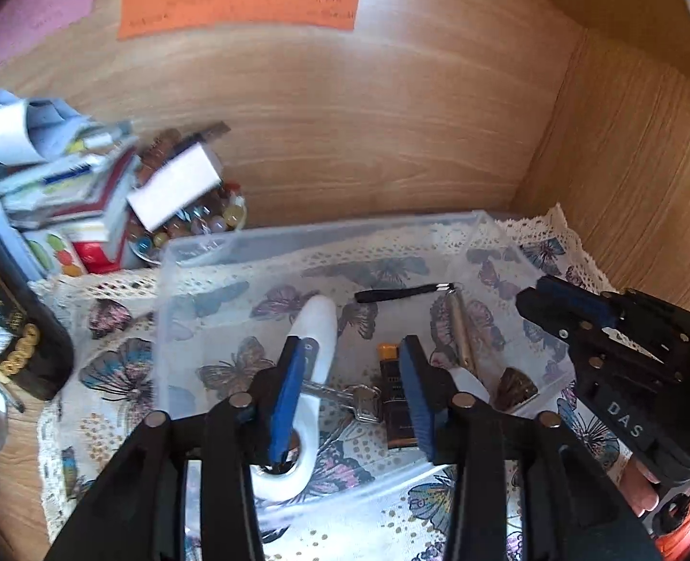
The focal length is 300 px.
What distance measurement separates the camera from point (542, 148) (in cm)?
33.5

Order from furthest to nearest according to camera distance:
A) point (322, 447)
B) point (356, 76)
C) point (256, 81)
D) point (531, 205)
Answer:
point (531, 205) → point (356, 76) → point (256, 81) → point (322, 447)

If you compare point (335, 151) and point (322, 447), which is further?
point (335, 151)

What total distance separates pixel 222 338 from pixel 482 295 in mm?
230

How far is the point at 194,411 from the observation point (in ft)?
0.517

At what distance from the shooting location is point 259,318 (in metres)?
0.219

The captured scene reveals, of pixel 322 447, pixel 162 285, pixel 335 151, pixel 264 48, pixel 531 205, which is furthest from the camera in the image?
pixel 531 205

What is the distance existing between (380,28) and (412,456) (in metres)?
0.342

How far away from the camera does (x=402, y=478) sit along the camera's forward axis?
15.2 cm

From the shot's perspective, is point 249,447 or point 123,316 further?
point 123,316

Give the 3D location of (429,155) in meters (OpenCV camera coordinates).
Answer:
(0.101, -0.148, 0.321)

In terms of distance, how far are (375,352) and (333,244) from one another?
0.100m

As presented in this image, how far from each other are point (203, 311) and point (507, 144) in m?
0.413

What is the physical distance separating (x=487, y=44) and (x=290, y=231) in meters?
0.295

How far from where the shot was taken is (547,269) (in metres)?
0.321

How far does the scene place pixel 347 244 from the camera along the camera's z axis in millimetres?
266

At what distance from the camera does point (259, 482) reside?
11.4 cm

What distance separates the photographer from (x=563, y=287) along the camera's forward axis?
136mm

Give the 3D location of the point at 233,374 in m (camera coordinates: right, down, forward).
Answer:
(-0.076, 0.064, 0.184)

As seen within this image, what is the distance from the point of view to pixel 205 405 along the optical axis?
16.4cm

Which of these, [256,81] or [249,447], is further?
[256,81]

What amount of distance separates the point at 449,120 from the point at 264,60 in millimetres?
212

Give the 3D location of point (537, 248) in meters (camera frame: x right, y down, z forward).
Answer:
(0.256, -0.040, 0.332)
